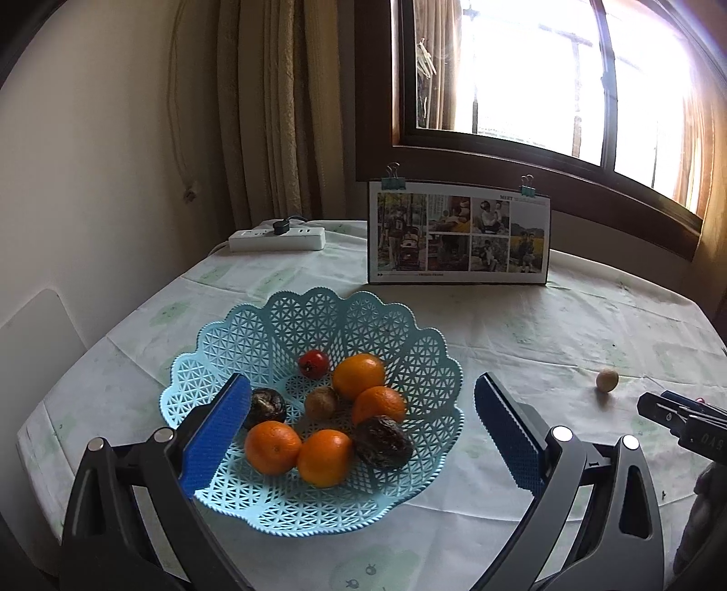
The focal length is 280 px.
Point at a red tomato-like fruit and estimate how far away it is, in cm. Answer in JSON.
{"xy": [313, 363], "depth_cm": 23.0}
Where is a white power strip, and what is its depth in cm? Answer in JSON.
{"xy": [276, 239], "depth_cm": 47.8}
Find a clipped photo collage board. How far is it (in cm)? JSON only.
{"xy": [459, 234], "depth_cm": 36.5}
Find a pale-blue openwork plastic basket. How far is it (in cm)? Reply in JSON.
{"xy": [291, 508], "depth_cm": 12.6}
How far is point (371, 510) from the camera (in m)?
0.11
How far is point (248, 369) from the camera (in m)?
0.23
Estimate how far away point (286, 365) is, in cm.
25.0
